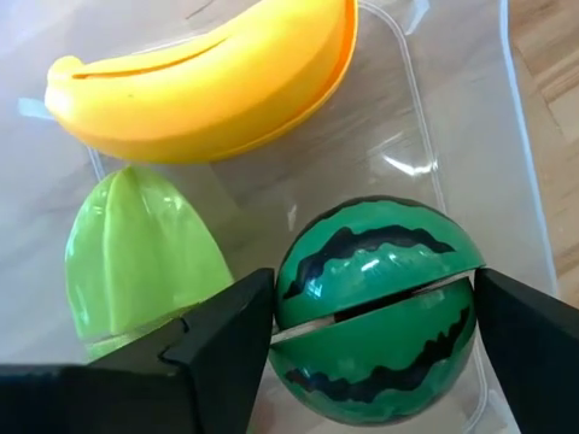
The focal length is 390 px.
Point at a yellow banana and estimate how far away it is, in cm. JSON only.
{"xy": [198, 86], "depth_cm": 10.1}
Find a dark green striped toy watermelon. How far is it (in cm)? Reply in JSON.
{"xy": [374, 314], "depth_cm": 8.6}
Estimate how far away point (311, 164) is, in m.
0.144
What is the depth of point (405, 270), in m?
0.088
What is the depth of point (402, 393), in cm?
8.8
